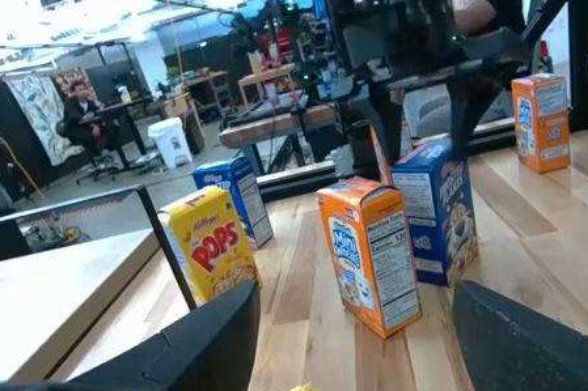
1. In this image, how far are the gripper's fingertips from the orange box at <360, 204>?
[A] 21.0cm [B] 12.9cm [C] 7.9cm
A
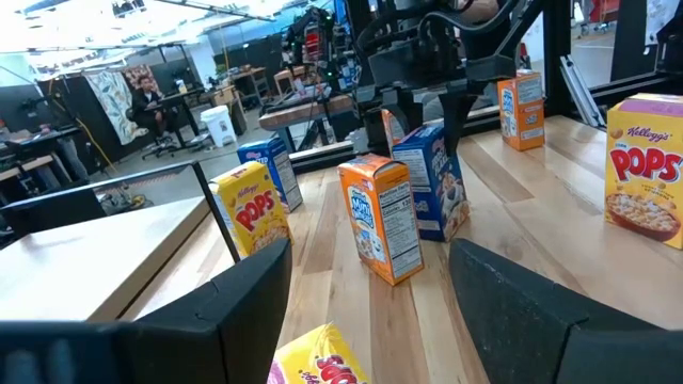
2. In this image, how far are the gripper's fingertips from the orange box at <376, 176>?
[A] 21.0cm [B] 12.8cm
A
